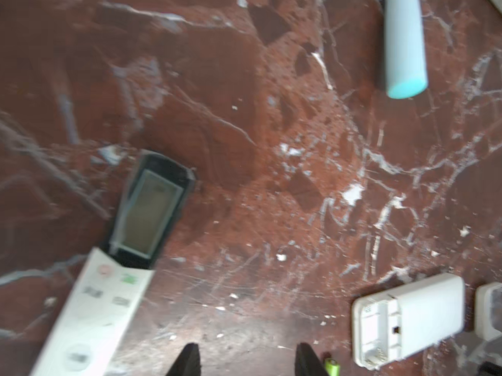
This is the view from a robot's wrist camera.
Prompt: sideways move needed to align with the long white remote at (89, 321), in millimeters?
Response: Probably 73mm left.

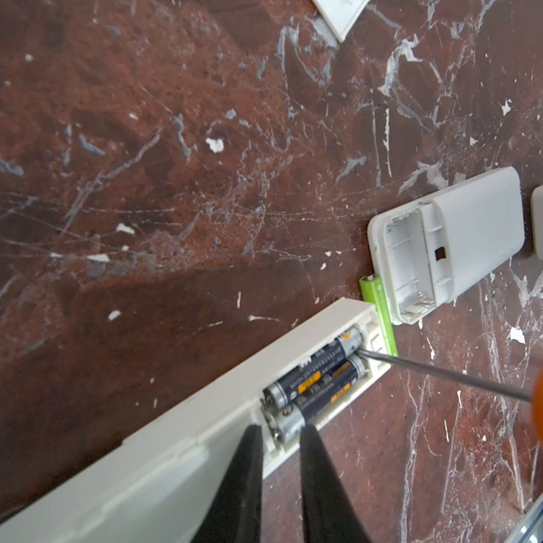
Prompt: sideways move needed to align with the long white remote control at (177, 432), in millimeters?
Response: Probably 30mm left.

